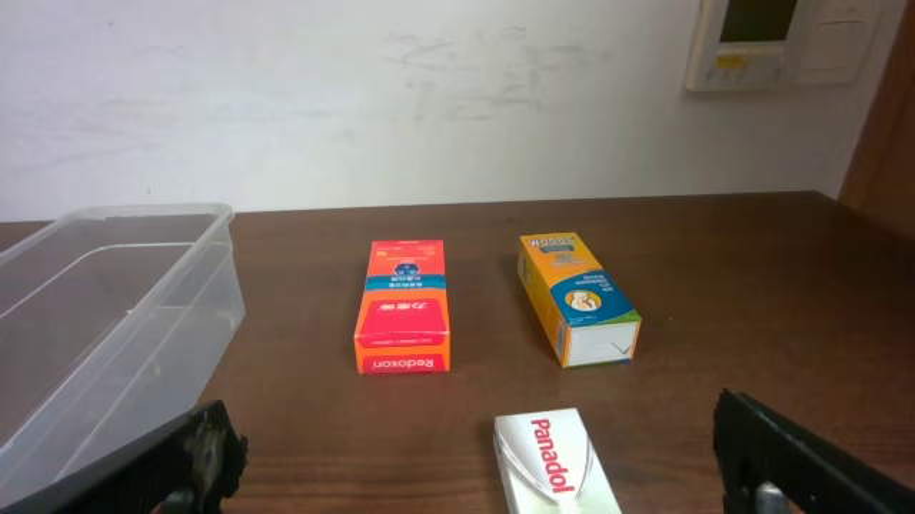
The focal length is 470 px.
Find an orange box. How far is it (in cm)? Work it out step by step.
Location: (402, 326)
Edges: (361, 308), (447, 305)
Size in the image = √((447 - 361)² + (308 - 305)²) = 86 px
Actual size ≈ 6.6 cm
Depth = focal length × actual size / size in the image = 470 × 6.6 / 86 = 36.1 cm
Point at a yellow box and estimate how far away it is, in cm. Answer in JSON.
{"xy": [589, 316], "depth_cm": 33.9}
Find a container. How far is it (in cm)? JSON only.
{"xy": [145, 269], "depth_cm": 39.4}
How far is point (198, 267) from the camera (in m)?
0.323
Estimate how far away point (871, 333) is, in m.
0.382
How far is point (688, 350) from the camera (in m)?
0.368
